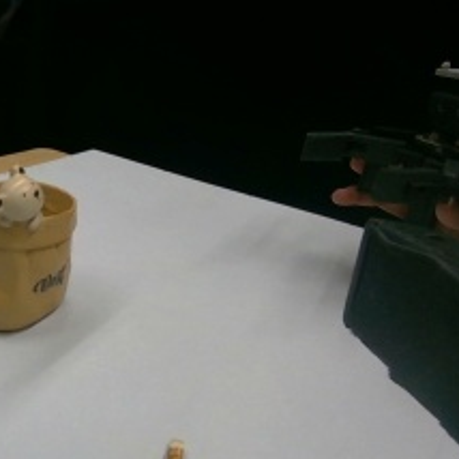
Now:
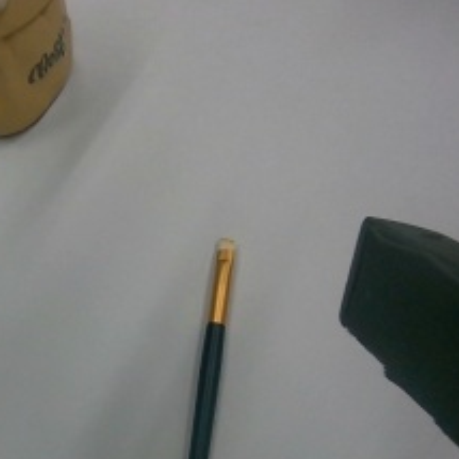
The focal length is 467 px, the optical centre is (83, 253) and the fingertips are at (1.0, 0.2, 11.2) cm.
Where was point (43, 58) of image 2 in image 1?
[48, 278]
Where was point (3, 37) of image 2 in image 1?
[26, 250]
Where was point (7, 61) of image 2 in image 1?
[23, 268]
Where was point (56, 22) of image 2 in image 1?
[63, 258]
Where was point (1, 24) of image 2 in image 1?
[29, 240]
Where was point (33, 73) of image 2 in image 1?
[37, 285]
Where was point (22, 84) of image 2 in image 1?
[28, 290]
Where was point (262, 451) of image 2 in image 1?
out of view
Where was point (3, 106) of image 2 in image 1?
[8, 302]
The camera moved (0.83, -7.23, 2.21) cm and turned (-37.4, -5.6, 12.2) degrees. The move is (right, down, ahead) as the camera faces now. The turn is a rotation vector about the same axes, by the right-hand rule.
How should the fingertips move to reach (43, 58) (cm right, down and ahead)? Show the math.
Match in image 1: (48, 278)
Lens distortion: small
Corrected for the turn = (48, 278) rotated by (37.4, 5.6, -12.2) degrees = (62, -59)
Parallax in y = -59 - 58 = -117 px
Pixels from centre = -59 - 253 = -312 px
Depth = (focal length · move down - pixels from centre · move ahead) / parallax = (467 · (-7.23) - (-312) · 2.21) / (-117) = (-3376.41 - (-689.52)) / (-117) = -2686.89 / (-117) = 23.0 cm
Right of the camera = (x - centre x) · depth / focal length = (43 - 83) · 23.0 / 467 = -2.0 cm
Down from the camera = (y - centre y) · depth / focal length = (58 - 253) · 23.0 / 467 = -9.6 cm
From the fingertips = (right, down, depth) - fingertips = (-2.0, -9.6, 23.0) - (1.0, 0.2, 11.2) = (-3.0, -9.8, 11.8) cm
Between the fingers? no
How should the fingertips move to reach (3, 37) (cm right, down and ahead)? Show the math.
Match in image 1: (26, 250)
Lens distortion: small
Corrected for the turn = (26, 250) rotated by (37.4, 5.6, -12.2) degrees = (27, -93)
Parallax in y = -93 - 37 = -130 px
Pixels from centre = -93 - 253 = -346 px
Depth = (focal length · move down - pixels from centre · move ahead) / parallax = (467 · (-7.23) - (-346) · 2.21) / (-130) = (-3376.41 - (-764.66)) / (-130) = -2611.75 / (-130) = 20.1 cm
Right of the camera = (x - centre x) · depth / focal length = (3 - 83) · 20.1 / 467 = -3.4 cm
Down from the camera = (y - centre y) · depth / focal length = (37 - 253) · 20.1 / 467 = -9.3 cm
From the fingertips = (right, down, depth) - fingertips = (-3.4, -9.3, 20.1) - (1.0, 0.2, 11.2) = (-4.4, -9.5, 8.9) cm
Between the fingers? no
